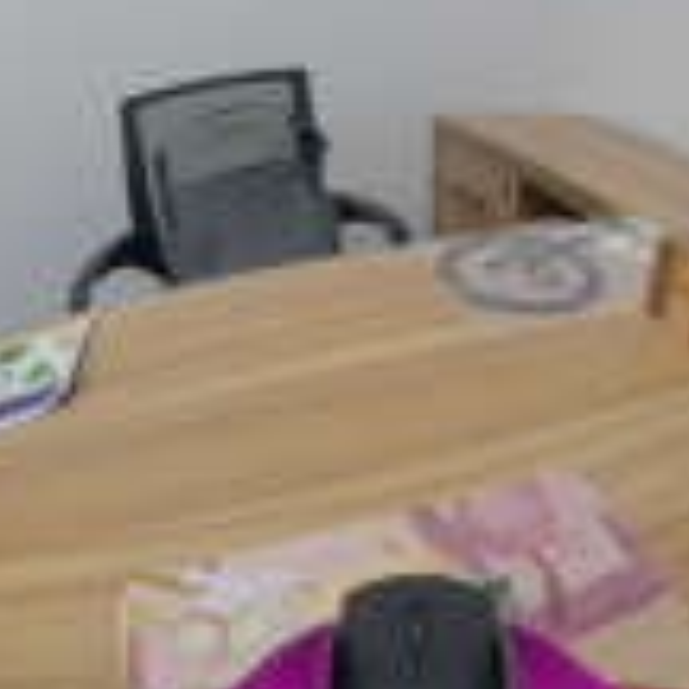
Estimate the distance between the camera and the surface at (602, 328). [centimetres] Round it.
Answer:
42 centimeters
How far is the surface at (602, 328) to the surface at (539, 41) in centimetres? Round it.
Answer:
149 centimeters
Checking: how far is the surface at (494, 35) from my camera right now in centimetres? Round it.
Answer:
147 centimeters
how far apart the surface at (494, 35) and the surface at (105, 35)
[centimetres] Round it.
Answer:
113 centimeters
